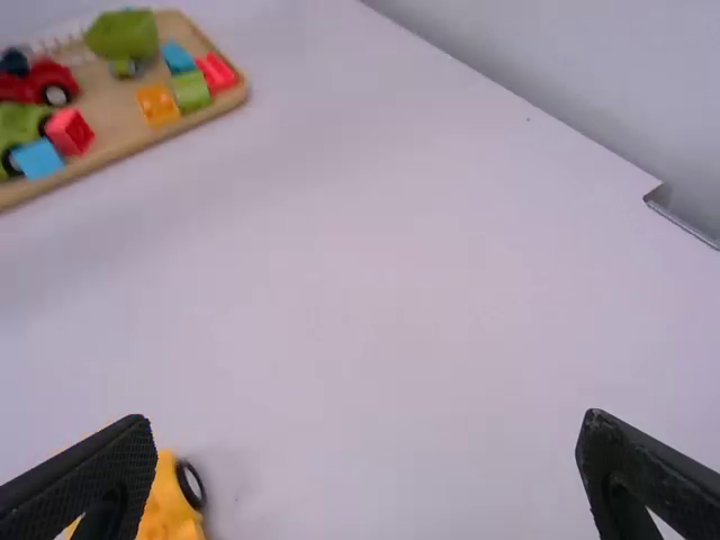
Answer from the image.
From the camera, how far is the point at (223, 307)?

31.5 cm.

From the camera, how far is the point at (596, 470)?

8.7 cm.

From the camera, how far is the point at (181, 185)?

39.6 cm.

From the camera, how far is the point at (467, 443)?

24.6 cm.

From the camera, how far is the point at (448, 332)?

28.7 cm.

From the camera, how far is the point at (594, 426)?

8.8 cm.

